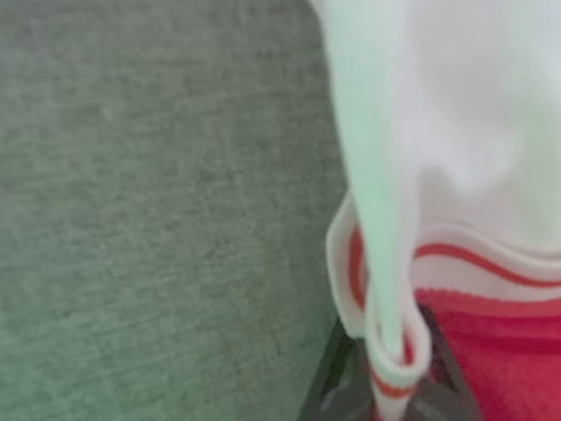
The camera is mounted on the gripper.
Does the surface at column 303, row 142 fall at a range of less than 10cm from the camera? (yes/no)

yes

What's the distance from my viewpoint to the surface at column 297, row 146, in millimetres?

84mm

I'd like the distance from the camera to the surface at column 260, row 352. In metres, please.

0.087m

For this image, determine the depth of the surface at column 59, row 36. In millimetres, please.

83mm

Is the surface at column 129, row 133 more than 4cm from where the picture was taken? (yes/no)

yes

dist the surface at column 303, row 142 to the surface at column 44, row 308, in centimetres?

4.6cm

